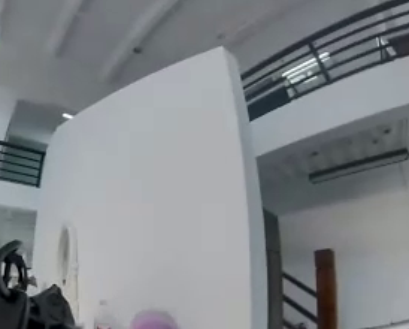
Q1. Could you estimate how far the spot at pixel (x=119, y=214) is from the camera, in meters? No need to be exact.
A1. 1.16 meters or so.

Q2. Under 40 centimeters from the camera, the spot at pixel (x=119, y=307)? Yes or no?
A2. No.

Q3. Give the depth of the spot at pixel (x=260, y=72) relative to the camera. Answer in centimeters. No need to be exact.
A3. I'd say 340 centimeters.

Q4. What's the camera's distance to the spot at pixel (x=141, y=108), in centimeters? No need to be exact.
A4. It's 141 centimeters away.

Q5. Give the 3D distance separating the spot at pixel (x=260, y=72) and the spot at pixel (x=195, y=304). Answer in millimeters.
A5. Roughly 3376 millimeters.

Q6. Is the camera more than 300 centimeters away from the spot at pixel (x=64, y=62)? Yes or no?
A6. Yes.

